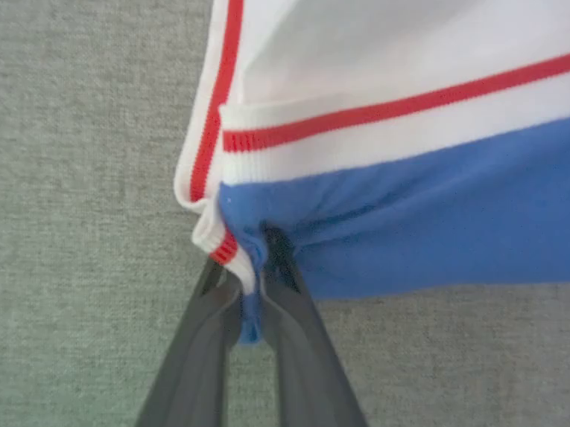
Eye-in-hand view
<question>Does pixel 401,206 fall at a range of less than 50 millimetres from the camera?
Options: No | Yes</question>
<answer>No</answer>
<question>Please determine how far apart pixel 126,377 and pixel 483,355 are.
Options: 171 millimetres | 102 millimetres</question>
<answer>102 millimetres</answer>
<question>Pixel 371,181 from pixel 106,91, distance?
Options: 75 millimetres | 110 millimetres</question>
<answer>75 millimetres</answer>
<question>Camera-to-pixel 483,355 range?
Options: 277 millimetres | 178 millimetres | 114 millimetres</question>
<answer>114 millimetres</answer>
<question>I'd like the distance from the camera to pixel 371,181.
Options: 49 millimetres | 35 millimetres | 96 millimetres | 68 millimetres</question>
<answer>96 millimetres</answer>
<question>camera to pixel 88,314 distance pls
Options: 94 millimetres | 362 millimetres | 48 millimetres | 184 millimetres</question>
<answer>94 millimetres</answer>
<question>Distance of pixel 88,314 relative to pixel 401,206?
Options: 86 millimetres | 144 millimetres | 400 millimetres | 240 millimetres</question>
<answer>86 millimetres</answer>
